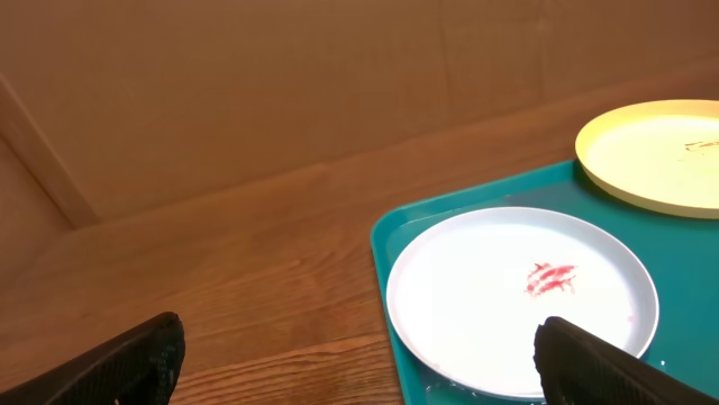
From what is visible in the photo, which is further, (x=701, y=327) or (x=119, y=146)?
(x=119, y=146)

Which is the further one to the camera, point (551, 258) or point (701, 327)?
point (551, 258)

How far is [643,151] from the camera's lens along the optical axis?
38.1 cm

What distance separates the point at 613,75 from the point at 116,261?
815mm

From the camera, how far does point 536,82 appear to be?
1.914 ft

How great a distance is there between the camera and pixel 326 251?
404 millimetres

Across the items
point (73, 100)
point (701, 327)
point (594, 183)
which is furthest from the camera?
point (73, 100)

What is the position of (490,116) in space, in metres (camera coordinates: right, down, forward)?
(0.211, -0.143, 0.596)

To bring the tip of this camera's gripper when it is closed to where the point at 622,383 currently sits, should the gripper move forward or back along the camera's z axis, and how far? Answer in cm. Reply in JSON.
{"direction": "back", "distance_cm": 3.0}

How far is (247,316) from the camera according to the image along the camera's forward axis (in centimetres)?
34.9

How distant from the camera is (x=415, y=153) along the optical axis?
1.811ft

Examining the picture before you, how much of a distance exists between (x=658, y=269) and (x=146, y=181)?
2.282 ft

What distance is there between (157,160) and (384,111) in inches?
15.20

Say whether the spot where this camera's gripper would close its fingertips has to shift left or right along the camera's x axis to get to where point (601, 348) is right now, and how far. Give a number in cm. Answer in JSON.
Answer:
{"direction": "right", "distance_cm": 5.0}

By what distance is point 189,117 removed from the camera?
0.576 meters

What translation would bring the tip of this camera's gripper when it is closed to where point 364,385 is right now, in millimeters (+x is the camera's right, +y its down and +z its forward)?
(3, 95, 164)

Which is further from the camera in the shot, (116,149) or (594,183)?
(116,149)

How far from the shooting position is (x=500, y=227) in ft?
1.118

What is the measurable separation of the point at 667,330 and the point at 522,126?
0.360 meters

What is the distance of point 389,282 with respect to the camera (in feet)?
0.998

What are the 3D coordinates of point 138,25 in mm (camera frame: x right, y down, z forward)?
(-314, -251, 509)

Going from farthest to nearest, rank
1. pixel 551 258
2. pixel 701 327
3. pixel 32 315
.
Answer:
pixel 32 315 > pixel 551 258 > pixel 701 327

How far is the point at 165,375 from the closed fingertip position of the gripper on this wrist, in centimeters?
4.7

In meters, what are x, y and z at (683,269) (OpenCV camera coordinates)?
(0.239, 0.049, 0.268)

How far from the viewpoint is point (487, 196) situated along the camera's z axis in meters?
0.402

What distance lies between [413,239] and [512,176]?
0.136 m

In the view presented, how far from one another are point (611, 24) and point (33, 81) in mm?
874
